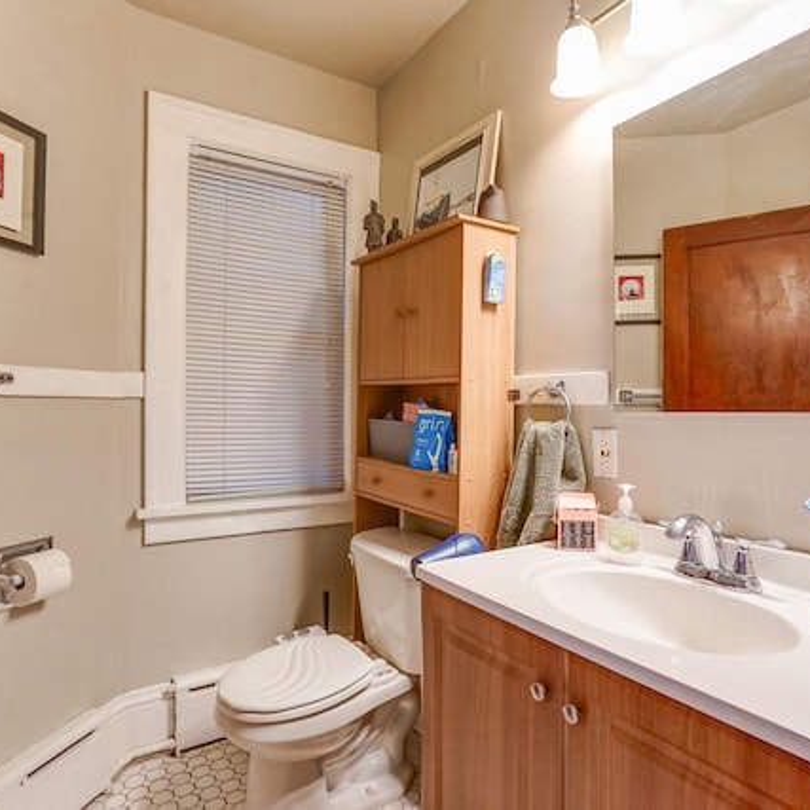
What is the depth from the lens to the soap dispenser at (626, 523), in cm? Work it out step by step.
Edge pixels: (625, 483), (622, 563)
Actual size across the view ≈ 16.9 cm
Size in the image = √((625 - 622)² + (563 - 483)²) = 80 px
Focal length ≈ 550 px
Depth = focal length · actual size / size in the image = 550 · 16.9 / 80 = 116.2 cm
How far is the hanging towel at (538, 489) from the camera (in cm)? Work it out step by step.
Edge pixels: (562, 418), (531, 544)
Actual size across the view ≈ 32.3 cm
Size in the image = √((562 - 531)² + (544 - 418)²) = 130 px
Depth = focal length · actual size / size in the image = 550 · 32.3 / 130 = 136.7 cm
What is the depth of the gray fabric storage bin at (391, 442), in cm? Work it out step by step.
Edge pixels: (391, 419), (391, 463)
Actual size across the view ≈ 14.8 cm
Size in the image = 463 - 419 = 44 px
Depth = focal length · actual size / size in the image = 550 · 14.8 / 44 = 185.0 cm
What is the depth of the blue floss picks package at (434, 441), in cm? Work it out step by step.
Edge pixels: (438, 409), (428, 471)
Actual size across the view ≈ 18.7 cm
Size in the image = √((438 - 428)² + (471 - 409)²) = 63 px
Depth = focal length · actual size / size in the image = 550 · 18.7 / 63 = 163.3 cm
